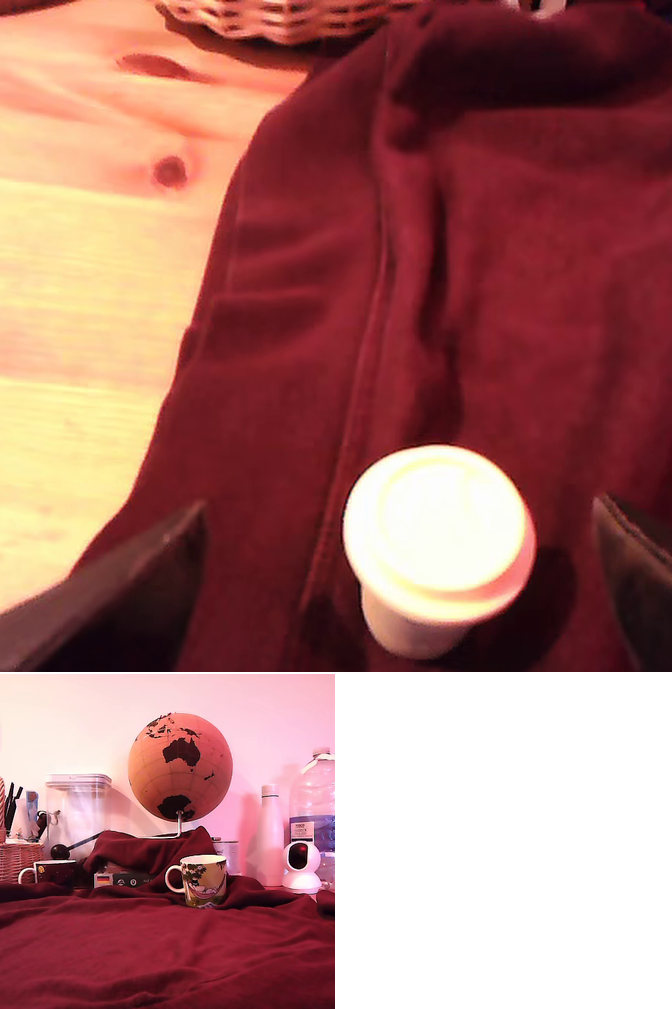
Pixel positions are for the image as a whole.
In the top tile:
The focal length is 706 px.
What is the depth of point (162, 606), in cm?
10.8
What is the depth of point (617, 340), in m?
0.228
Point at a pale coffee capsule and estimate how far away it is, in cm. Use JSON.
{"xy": [437, 547], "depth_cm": 13.2}
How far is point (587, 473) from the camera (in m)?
0.192
